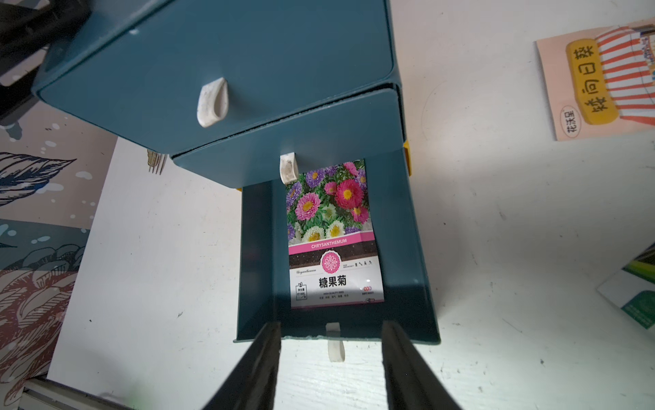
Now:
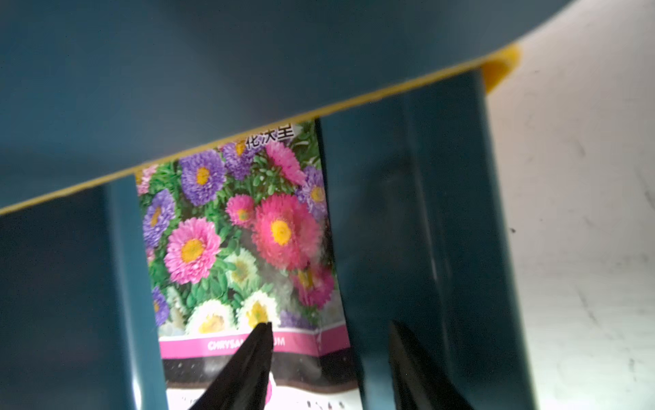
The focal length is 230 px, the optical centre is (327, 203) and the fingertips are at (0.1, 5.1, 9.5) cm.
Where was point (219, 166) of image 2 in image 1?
[322, 171]
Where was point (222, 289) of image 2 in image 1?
[320, 221]
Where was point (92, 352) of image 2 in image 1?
[259, 255]
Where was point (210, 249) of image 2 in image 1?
[315, 204]
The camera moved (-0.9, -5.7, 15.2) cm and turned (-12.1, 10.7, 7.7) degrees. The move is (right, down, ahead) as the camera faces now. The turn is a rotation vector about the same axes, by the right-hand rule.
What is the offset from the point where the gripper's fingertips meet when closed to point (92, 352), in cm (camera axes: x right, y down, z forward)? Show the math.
Match in image 1: (259, 255)
Lens distortion: small
With the camera's turn undone = (259, 255) rotated by (12.1, -10.7, -7.7) degrees = (217, 219)
Parallax in y = 219 - 352 = -133 px
Pixels from centre = 219 - 203 = 16 px
Depth = (focal length × move down - pixels from centre × move ahead) / parallax = (230 × (-5.7) - 16 × 15.2) / (-133) = (-1311 - 243.2) / (-133) = -1554.2 / (-133) = 11.7 cm
Right of the camera ≈ -12.0 cm
Down from the camera ≈ 7.1 cm
From the fingertips = (right, down, depth) - fingertips = (-12.0, 7.1, 11.7) - (0.1, 5.1, 9.5) = (-12.1, 2.0, 2.2) cm
Between the fingers? no
